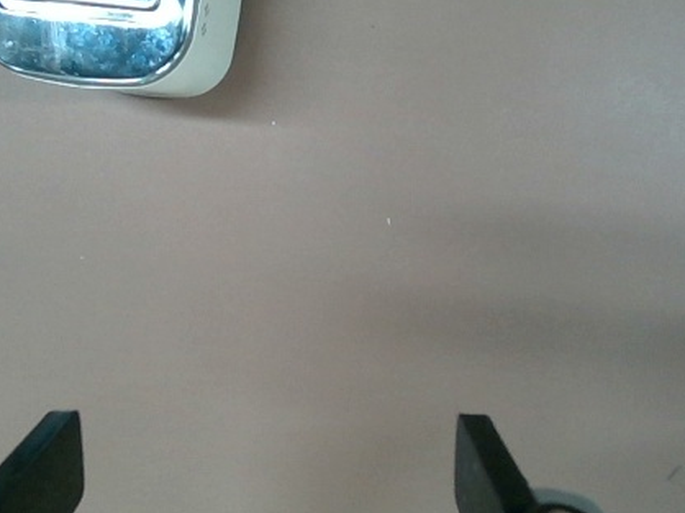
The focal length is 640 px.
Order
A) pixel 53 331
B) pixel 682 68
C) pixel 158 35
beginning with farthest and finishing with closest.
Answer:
pixel 53 331 > pixel 682 68 > pixel 158 35

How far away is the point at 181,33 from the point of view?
0.40 m

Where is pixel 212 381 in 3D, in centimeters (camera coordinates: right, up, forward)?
(-12.9, -12.2, 63.1)

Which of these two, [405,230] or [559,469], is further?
[559,469]

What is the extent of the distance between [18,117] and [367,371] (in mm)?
413

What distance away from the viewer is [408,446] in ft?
2.12

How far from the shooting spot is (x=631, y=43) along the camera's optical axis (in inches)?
22.21

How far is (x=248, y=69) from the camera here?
56.8 cm

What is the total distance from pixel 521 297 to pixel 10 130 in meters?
0.51

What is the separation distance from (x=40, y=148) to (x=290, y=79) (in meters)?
0.25

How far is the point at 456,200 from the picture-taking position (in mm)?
594

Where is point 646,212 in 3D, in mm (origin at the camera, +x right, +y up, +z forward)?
(279, 41, 596)

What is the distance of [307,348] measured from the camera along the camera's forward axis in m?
0.62

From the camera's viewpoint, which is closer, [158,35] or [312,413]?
[158,35]

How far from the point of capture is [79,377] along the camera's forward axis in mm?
631

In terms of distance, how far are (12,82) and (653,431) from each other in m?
0.70

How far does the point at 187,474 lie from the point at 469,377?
0.30 metres

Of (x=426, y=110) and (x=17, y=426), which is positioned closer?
(x=426, y=110)

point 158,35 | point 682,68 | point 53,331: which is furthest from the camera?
point 53,331

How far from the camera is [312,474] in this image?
65.2cm

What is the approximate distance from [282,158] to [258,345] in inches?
7.22

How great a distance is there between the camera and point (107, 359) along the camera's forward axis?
62.7cm

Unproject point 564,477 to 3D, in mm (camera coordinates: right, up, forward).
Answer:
(218, -217, 652)
